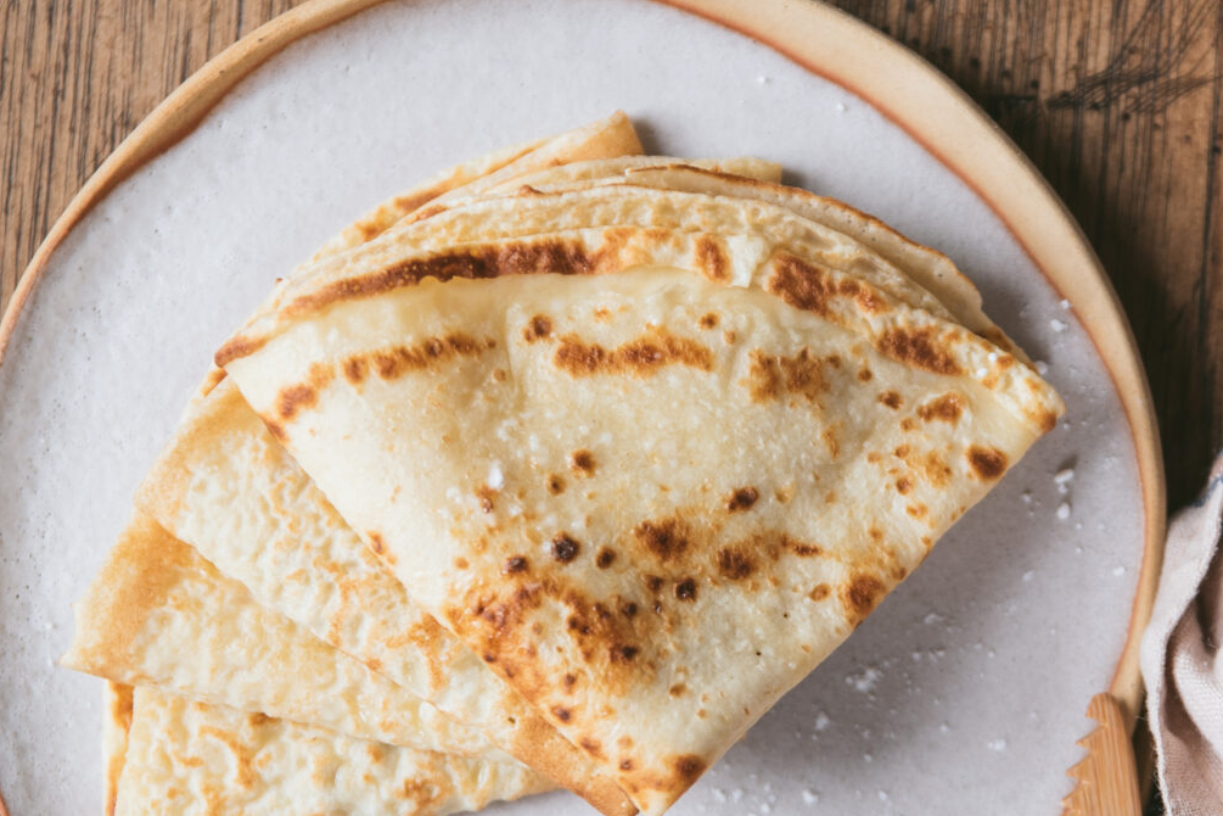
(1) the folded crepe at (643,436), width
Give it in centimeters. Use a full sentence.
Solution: The estimated width of the folded crepe at (643,436) is 13.0 centimeters.
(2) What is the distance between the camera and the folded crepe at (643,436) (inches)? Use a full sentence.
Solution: In this image, the depth of the folded crepe at (643,436) is roughly 15.5 inches.
